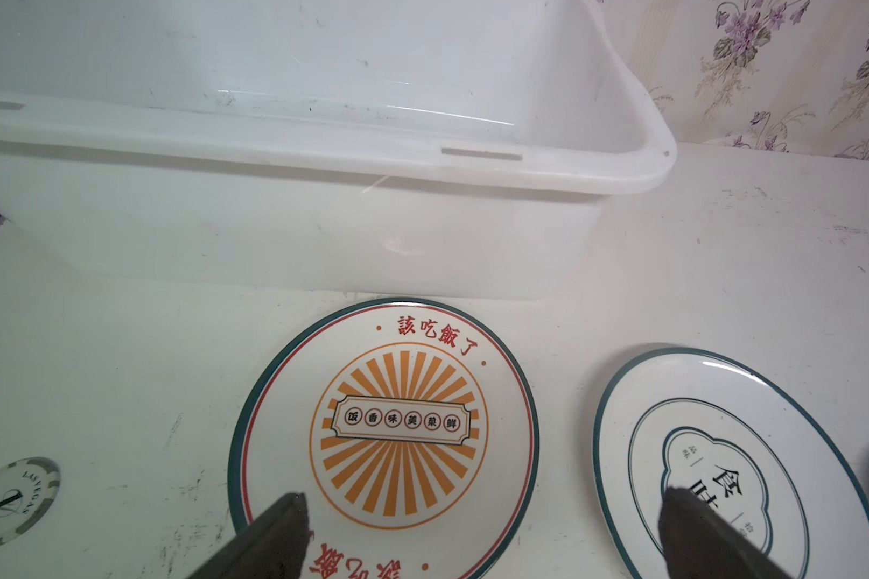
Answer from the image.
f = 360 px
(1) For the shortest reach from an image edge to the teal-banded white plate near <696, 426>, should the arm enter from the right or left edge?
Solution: Right.
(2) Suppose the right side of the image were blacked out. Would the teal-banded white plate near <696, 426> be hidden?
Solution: Yes.
